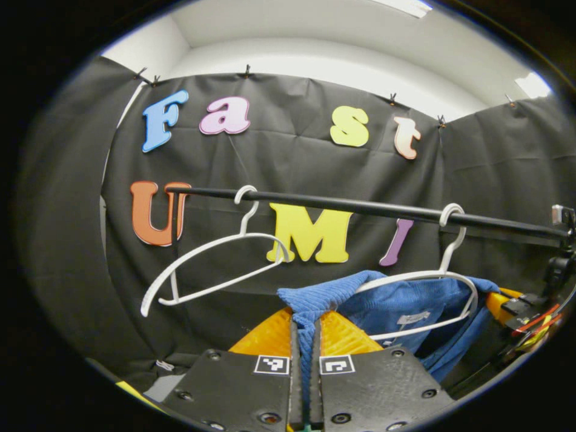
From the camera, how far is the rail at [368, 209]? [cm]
21.9 cm
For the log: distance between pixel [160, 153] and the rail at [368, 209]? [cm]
77.1 cm
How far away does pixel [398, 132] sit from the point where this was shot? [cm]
71.3 cm
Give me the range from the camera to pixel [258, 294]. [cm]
65.4 cm
